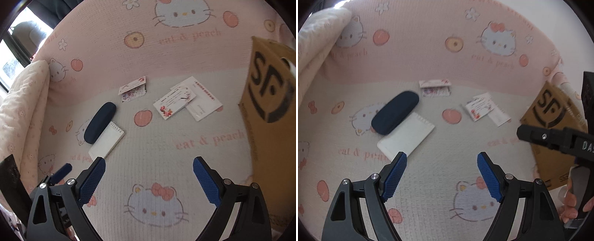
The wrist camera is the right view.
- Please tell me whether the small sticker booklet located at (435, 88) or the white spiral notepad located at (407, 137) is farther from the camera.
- Probably the small sticker booklet.
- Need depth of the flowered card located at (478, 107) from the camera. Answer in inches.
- Roughly 13.4 inches from the viewpoint.
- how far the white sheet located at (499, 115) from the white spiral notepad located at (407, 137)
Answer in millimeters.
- That's roughly 302 millimeters.
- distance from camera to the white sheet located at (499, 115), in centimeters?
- It's roughly 36.1 centimeters from the lens.
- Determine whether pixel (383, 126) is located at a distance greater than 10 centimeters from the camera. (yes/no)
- Yes.
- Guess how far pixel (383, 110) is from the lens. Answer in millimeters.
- Depth: 256 millimeters.
